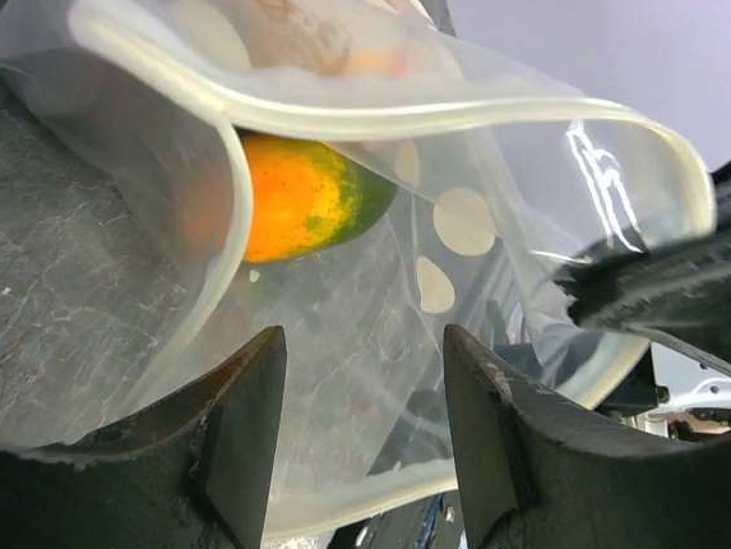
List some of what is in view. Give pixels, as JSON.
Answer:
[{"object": "zip-top bag", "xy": [465, 220]}, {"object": "orange-green fruit", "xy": [305, 195]}]

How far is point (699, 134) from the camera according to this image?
557mm

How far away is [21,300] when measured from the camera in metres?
0.17

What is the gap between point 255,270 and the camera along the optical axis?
259 millimetres

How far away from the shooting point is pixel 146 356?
0.20 m

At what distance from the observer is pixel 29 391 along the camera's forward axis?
163mm

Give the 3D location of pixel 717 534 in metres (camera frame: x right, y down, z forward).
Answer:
(0.027, 0.020, 0.038)

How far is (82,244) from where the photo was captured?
0.18 metres

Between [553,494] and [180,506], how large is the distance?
4.8 cm

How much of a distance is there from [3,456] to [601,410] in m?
0.41

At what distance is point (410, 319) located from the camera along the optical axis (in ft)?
1.29

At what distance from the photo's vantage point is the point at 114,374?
188mm

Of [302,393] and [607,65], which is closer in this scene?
[302,393]

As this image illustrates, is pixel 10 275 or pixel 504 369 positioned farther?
pixel 10 275

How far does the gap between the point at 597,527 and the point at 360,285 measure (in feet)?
0.94

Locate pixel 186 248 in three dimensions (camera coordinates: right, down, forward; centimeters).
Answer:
(-8.0, -1.2, 22.3)

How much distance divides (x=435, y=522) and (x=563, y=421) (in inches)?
13.16

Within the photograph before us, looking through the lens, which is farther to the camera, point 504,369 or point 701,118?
point 701,118
